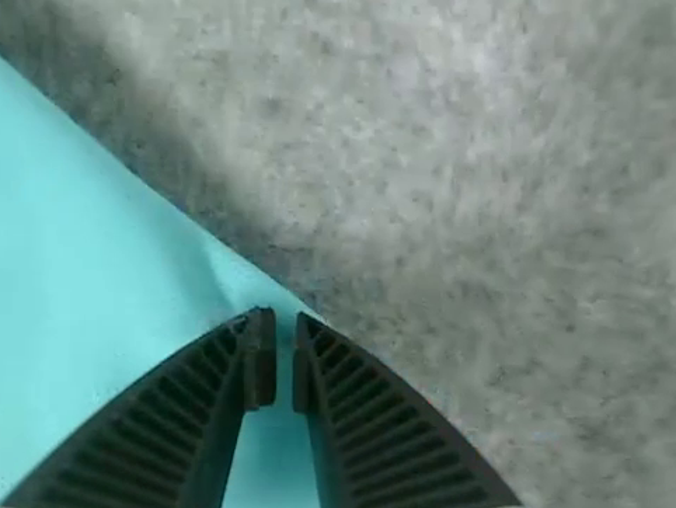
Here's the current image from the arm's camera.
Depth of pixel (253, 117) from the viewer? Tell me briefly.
13.8 cm from the camera.

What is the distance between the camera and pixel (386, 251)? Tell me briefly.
It's 14.7 cm away.

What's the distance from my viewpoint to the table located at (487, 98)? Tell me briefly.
Close to 14.4 cm.

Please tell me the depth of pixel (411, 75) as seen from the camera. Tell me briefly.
About 14.1 cm.

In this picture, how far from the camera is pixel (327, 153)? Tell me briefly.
Approximately 14.1 cm.

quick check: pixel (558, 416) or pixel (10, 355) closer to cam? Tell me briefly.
I'd say pixel (10, 355).

